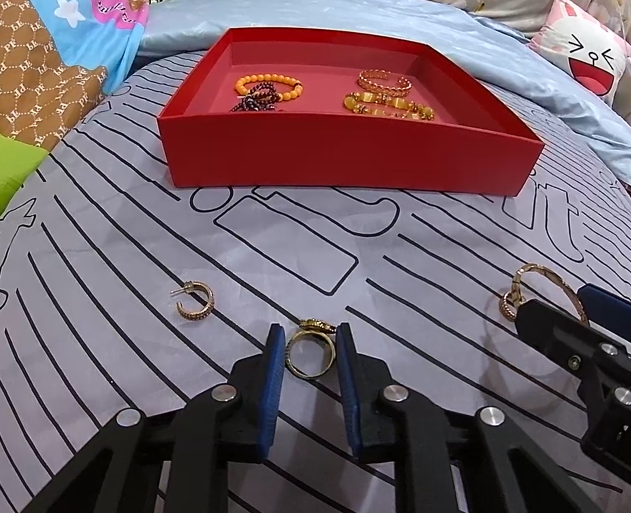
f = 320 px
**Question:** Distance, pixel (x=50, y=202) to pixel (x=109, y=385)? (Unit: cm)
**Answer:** 14.5 cm

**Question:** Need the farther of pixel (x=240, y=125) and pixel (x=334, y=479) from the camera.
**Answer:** pixel (x=240, y=125)

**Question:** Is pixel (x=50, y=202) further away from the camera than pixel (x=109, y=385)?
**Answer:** yes

